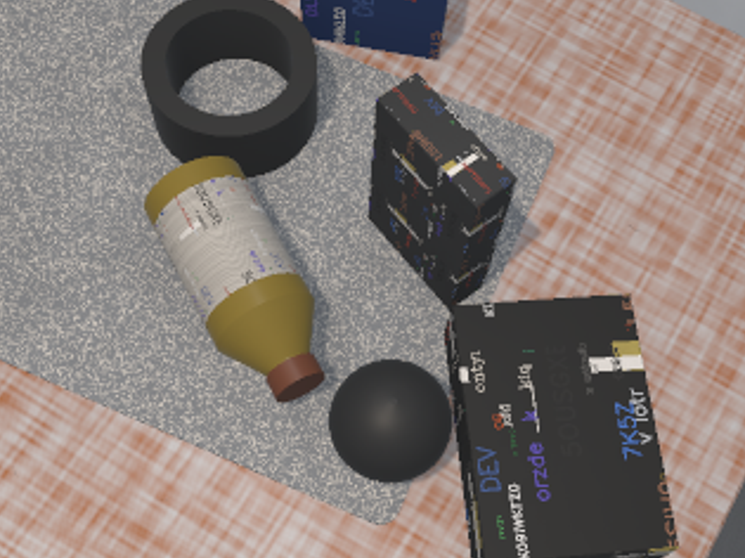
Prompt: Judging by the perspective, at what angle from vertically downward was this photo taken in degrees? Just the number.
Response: 25

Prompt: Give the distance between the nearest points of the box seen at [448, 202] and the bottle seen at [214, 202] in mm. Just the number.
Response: 60

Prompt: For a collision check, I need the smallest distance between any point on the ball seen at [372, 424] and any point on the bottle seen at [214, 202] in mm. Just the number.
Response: 11

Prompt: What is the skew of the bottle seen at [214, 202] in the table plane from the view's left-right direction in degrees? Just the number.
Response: 62

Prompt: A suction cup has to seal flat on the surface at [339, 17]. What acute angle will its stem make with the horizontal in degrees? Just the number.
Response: 0

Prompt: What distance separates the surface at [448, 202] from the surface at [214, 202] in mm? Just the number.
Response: 134

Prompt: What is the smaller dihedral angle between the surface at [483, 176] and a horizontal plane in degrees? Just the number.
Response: 0

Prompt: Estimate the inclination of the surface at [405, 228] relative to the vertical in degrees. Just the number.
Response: 0

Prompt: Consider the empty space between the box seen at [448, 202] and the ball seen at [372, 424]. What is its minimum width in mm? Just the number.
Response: 55

